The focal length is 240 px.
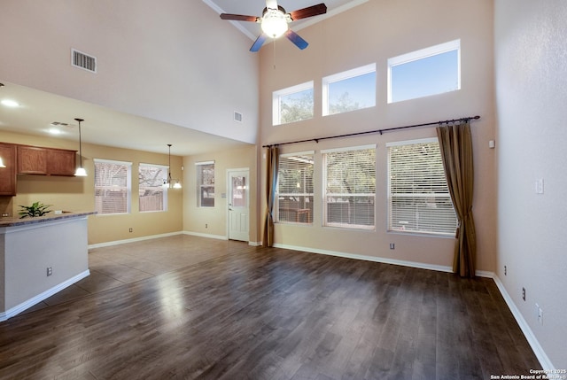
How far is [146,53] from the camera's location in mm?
4078

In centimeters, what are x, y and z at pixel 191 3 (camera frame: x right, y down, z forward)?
(-186, -377, 488)

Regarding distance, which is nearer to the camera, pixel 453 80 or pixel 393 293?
pixel 393 293

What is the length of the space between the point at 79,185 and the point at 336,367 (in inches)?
282

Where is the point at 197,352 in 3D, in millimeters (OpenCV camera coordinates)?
(-787, 1478, 2191)

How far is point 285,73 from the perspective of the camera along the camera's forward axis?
6.27m

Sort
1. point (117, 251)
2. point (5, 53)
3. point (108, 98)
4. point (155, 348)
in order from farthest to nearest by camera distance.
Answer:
point (117, 251)
point (108, 98)
point (5, 53)
point (155, 348)

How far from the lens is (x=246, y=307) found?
3.05 metres

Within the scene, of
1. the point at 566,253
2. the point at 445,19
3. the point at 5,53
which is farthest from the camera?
the point at 445,19

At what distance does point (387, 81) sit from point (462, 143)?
6.18ft

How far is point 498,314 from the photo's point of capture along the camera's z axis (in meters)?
2.81

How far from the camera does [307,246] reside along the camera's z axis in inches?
232

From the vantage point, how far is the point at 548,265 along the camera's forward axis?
77.6 inches

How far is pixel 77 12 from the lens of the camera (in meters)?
3.28

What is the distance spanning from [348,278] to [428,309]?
4.22ft

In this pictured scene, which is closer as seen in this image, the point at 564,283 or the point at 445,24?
the point at 564,283

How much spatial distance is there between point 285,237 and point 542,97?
514 cm

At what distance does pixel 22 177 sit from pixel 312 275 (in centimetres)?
649

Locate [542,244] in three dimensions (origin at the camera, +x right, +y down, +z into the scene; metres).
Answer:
(2.27, 0.47, 2.11)

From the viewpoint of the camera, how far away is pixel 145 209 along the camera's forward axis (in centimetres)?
757

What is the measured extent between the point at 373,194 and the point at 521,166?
2547 mm

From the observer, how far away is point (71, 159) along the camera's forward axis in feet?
19.2
